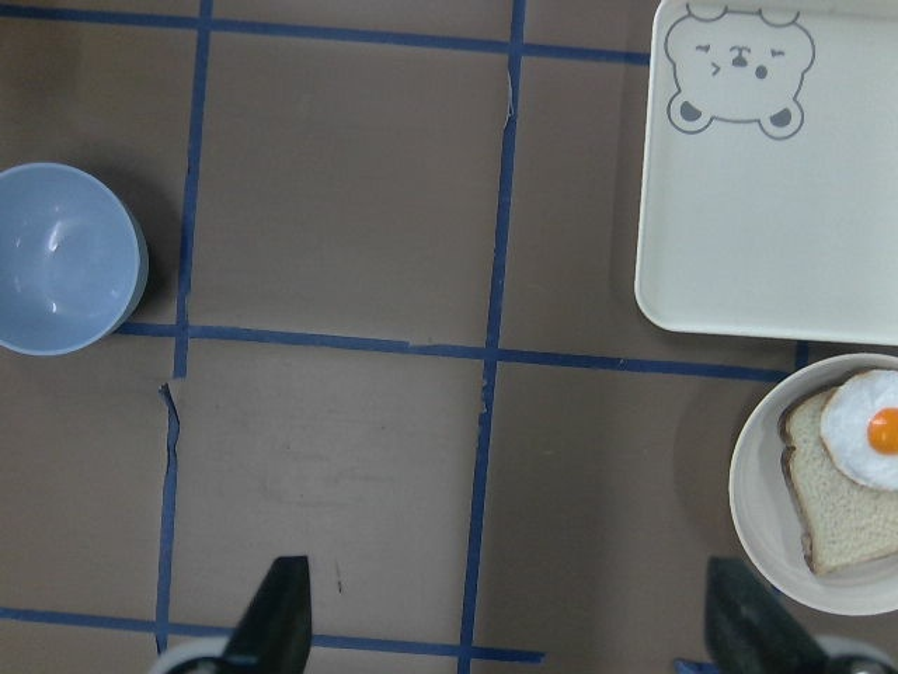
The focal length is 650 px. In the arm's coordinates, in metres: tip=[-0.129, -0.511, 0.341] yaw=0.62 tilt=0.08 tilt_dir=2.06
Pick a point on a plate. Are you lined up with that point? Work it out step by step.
Plate: pixel (768, 527)
Going straight down, the gripper lands at: (468, 396)
Error right in the image: about 0.231 m
Error up in the image: about -0.106 m
Image right, in the arm's axes = (cos(yaw), sin(yaw)) = (cos(0.62), sin(0.62)) = (0.814, 0.581)
Image up, in the arm's axes = (-sin(yaw), cos(yaw)) = (-0.581, 0.814)
Move = error right * image right + error up * image up = 0.231 * (0.814, 0.581) + (-0.106) * (-0.581, 0.814) = (0.250, 0.048) m
New position = tip + move = (-0.129, -0.511) + (0.250, 0.048) = (0.121, -0.463) m
Length of the move = sqrt(0.250^2 + 0.048^2) = 0.255 m
Lined up (within 0.02 m)? 0.255 >= 0.02, so no
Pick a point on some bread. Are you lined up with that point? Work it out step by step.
Bread: pixel (849, 520)
Going straight down, the gripper lands at: (468, 396)
Error right in the image: about 0.286 m
Error up in the image: about -0.097 m
Image right, in the arm's axes = (cos(yaw), sin(yaw)) = (cos(0.62), sin(0.62)) = (0.814, 0.581)
Image up, in the arm's axes = (-sin(yaw), cos(yaw)) = (-0.581, 0.814)
Move = error right * image right + error up * image up = 0.286 * (0.814, 0.581) + (-0.097) * (-0.581, 0.814) = (0.289, 0.087) m
New position = tip + move = (-0.129, -0.511) + (0.289, 0.087) = (0.160, -0.424) m
Length of the move = sqrt(0.289^2 + 0.087^2) = 0.302 m
Lined up (within 0.02 m)? 0.302 >= 0.02, so no
